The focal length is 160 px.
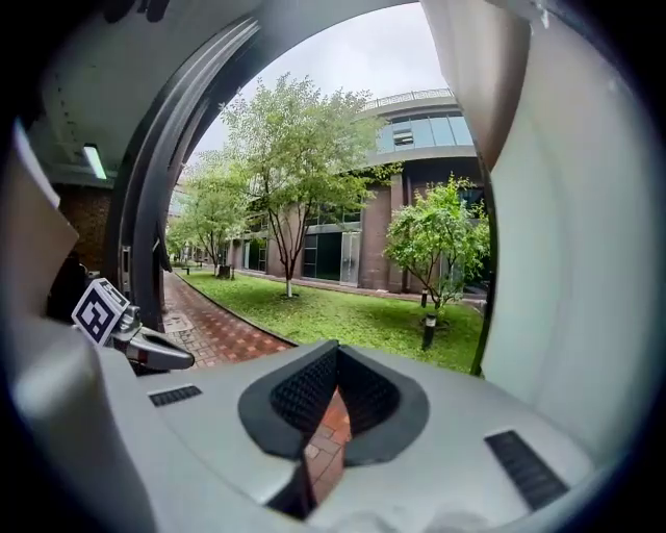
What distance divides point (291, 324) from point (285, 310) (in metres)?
0.786

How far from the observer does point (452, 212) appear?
2.143m

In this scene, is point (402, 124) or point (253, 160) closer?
point (253, 160)

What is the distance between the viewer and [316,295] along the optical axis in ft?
16.855

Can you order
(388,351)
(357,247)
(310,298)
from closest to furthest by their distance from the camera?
(388,351) < (310,298) < (357,247)

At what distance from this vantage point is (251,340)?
201.6 centimetres

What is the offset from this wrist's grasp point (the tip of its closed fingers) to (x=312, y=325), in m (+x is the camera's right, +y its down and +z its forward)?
(-0.405, 1.097, 2.630)

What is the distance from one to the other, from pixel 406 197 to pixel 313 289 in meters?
5.330

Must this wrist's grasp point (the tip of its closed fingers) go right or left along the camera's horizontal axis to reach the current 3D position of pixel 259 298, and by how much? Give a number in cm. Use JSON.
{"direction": "left", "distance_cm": 216.5}

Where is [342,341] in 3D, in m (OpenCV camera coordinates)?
(0.115, 1.176, 2.167)

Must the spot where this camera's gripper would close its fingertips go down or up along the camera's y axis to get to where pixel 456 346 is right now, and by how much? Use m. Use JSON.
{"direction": "down", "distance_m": 1.187}

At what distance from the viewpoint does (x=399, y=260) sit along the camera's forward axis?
278.8cm

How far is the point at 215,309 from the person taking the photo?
3.035 m

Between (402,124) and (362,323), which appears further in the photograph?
(402,124)

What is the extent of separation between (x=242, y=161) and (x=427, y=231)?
4.410 m

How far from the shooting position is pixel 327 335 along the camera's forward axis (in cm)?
235.1

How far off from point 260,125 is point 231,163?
1.241 m

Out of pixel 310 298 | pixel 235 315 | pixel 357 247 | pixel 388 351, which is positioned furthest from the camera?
pixel 357 247

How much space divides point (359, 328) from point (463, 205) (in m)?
2.670

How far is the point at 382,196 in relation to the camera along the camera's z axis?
6384 millimetres

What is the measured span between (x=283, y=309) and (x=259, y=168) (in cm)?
343.3

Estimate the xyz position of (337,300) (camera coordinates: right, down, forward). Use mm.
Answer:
(78, 1132, 4622)

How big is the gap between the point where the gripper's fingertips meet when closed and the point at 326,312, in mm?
3521

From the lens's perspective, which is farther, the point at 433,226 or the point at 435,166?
the point at 435,166

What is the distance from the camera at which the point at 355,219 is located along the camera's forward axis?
708.9cm

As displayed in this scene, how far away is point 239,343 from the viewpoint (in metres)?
1.901

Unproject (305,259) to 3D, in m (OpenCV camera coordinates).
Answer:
(-1.672, -0.177, 8.670)
